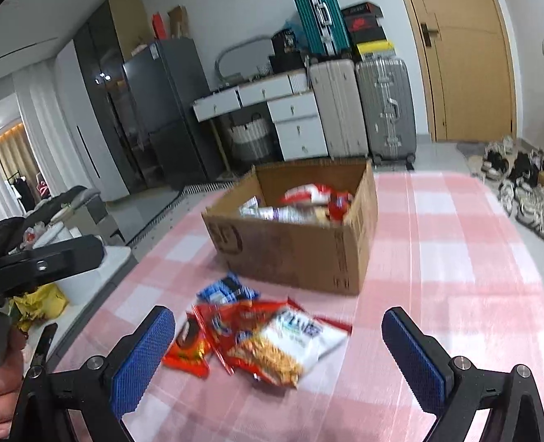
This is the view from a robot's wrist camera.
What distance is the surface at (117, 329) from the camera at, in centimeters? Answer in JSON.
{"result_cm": 37.3}
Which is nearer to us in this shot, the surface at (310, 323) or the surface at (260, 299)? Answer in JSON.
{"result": "surface at (310, 323)"}
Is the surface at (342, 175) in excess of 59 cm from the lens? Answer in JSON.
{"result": false}
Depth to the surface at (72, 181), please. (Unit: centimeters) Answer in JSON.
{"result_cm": 305.5}
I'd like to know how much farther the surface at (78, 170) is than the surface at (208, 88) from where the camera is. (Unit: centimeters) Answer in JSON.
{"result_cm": 47.5}
